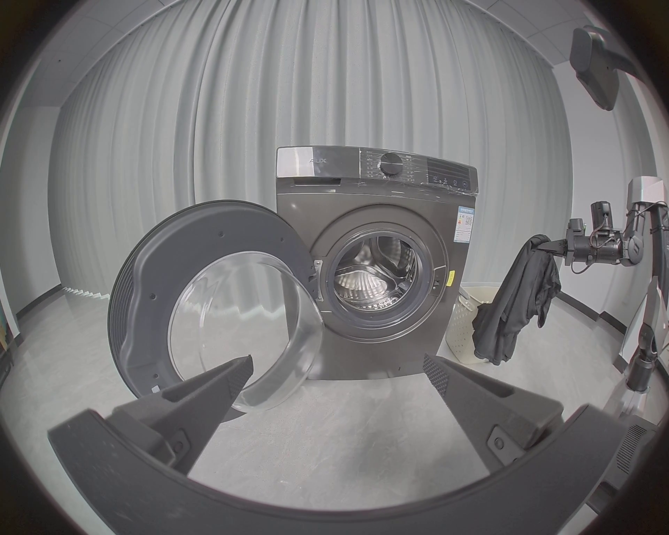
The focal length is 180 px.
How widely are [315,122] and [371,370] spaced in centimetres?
123.4

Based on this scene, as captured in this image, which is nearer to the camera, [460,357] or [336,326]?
[336,326]

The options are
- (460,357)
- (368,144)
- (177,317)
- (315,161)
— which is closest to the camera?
(177,317)

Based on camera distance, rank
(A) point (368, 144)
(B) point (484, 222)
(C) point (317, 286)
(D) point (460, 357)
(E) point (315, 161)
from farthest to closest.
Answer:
(B) point (484, 222) > (A) point (368, 144) > (D) point (460, 357) > (C) point (317, 286) > (E) point (315, 161)

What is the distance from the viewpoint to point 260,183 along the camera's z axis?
90.0 centimetres

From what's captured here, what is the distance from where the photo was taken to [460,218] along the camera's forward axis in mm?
474

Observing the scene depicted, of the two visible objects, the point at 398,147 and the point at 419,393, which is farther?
the point at 398,147

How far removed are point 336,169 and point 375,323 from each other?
0.488m

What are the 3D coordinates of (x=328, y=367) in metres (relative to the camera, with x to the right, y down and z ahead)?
(-0.021, 0.395, 0.655)

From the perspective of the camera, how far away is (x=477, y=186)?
43.4 cm

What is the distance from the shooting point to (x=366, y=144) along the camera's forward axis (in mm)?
840

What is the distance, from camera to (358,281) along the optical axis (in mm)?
861

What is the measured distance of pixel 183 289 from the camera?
0.207m

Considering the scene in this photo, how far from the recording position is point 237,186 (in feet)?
2.916

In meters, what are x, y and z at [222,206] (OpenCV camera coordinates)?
(-0.172, -0.094, 0.244)

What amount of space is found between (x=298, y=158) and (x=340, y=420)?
2.768 ft

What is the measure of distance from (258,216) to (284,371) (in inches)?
13.88

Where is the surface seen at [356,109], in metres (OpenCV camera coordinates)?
(0.122, -0.874, 0.797)

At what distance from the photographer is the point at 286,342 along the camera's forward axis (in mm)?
433

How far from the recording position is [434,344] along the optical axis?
0.635 meters

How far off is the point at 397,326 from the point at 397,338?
0.177 feet

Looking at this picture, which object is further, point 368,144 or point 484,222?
point 484,222

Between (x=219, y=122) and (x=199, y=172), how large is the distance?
308 millimetres
